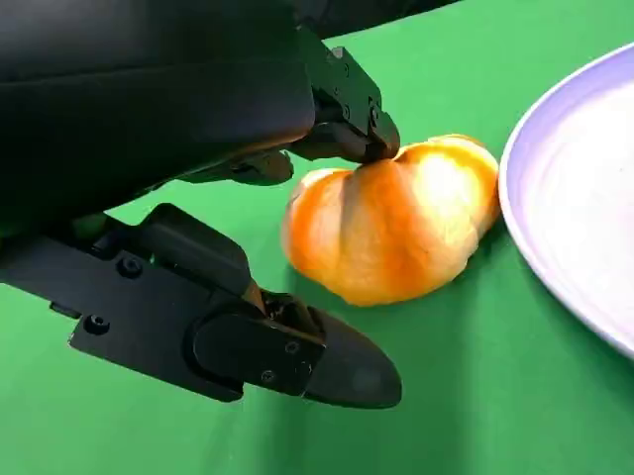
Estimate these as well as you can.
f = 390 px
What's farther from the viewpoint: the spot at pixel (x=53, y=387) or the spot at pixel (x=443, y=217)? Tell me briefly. Farther: the spot at pixel (x=53, y=387)
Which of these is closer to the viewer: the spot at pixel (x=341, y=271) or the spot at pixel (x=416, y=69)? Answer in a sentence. That's the spot at pixel (x=341, y=271).
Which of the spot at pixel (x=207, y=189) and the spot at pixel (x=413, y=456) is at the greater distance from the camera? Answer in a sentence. The spot at pixel (x=207, y=189) is the farther one.
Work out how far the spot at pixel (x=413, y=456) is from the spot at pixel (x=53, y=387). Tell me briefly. About 0.209 m.
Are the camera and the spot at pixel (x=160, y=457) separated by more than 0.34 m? nope
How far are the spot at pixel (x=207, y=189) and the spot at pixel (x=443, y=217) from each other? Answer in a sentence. I get 0.216 m.
